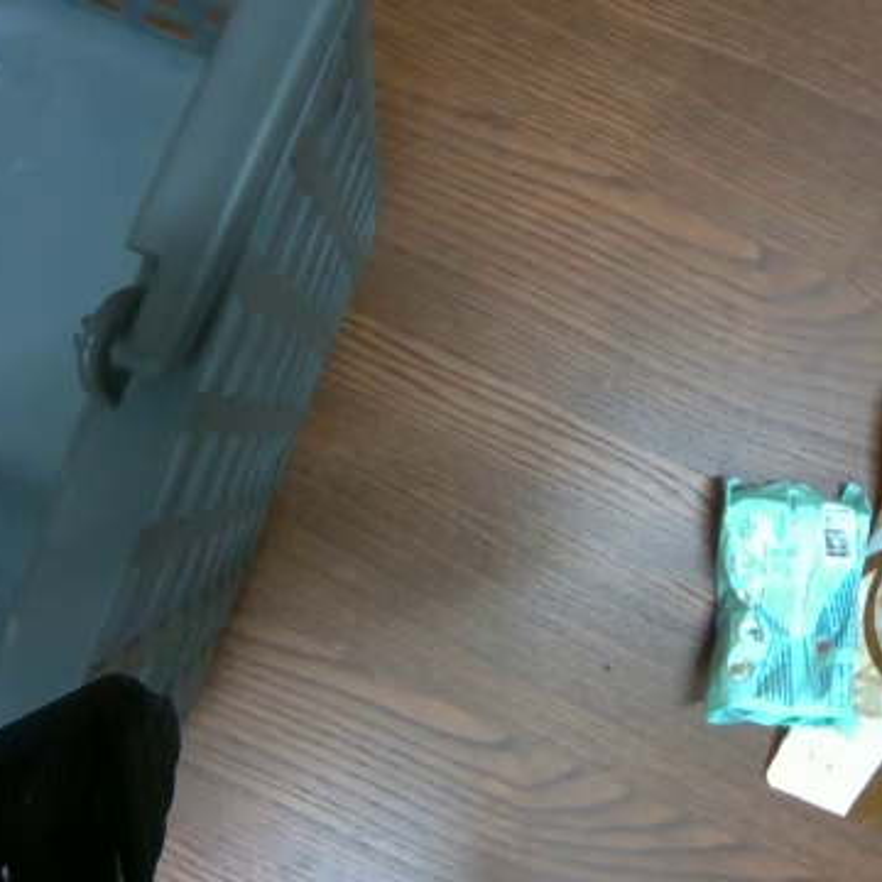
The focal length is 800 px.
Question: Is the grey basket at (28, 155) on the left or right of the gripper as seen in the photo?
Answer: Left

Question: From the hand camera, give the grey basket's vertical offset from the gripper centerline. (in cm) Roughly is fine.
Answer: 3 centimeters up

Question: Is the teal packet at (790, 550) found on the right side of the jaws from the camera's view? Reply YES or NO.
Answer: YES

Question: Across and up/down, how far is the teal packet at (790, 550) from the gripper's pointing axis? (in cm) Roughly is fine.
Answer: 13 centimeters right, 15 centimeters down

